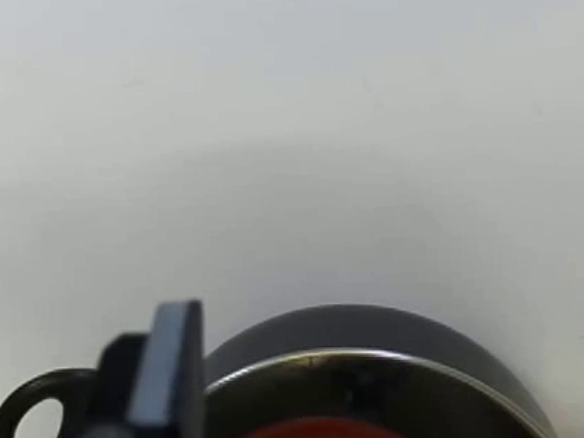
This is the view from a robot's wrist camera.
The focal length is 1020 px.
| Euclidean distance the surface at (321, 222) to the surface at (367, 410) | 0.117m |
| Euclidean distance the surface at (485, 219) to the surface at (259, 112) | 0.139m |
| Euclidean distance the surface at (173, 268) to the surface at (234, 424) | 0.118m |
| more remote of the surface at (173, 268) and the surface at (367, 410) | the surface at (173, 268) |
| the surface at (234, 424) distance to camera | 0.510m |
